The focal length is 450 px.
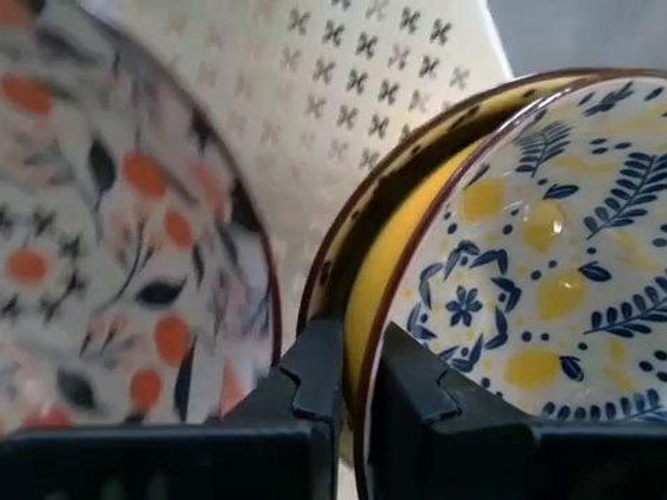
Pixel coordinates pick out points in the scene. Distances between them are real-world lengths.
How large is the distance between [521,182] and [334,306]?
0.220 ft

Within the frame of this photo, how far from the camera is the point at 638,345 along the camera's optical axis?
0.475ft

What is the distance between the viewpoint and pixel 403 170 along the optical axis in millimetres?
107

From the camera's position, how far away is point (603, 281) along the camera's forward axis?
147 millimetres

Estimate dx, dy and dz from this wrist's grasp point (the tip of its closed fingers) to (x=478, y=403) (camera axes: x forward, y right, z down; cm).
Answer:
(-4.6, 1.5, 0.3)

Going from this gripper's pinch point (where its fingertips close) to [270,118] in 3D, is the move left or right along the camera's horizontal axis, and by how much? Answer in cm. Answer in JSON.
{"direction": "left", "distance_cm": 2.5}

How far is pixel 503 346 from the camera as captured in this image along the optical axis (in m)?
0.152

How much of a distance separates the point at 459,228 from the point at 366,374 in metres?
0.066

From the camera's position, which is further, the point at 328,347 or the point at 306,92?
the point at 306,92

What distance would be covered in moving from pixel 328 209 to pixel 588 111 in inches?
3.15

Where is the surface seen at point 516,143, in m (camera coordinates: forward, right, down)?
(0.115, 0.046, -0.027)

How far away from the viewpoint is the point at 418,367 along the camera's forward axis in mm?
75

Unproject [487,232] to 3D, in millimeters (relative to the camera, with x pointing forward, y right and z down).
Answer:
(141, 47, -5)

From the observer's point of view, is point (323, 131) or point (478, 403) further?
point (323, 131)

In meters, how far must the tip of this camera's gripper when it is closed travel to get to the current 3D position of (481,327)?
0.059

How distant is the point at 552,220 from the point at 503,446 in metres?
0.117

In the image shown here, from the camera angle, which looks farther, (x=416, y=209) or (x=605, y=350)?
(x=605, y=350)

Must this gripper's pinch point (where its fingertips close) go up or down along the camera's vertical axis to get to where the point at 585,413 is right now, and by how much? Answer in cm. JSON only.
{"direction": "down", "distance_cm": 3.4}

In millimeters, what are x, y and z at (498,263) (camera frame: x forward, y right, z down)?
(147, 53, 4)

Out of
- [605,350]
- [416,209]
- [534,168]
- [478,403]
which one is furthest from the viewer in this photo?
[605,350]

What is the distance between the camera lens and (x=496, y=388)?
14.9 centimetres

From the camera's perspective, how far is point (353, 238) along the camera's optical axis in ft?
0.360

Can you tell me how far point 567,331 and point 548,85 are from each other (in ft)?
0.281

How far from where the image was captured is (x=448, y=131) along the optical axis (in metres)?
0.106

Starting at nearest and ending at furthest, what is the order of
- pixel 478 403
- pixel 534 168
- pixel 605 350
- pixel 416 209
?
pixel 478 403
pixel 416 209
pixel 534 168
pixel 605 350

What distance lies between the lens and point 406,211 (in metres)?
0.098

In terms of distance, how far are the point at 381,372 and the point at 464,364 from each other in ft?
0.251
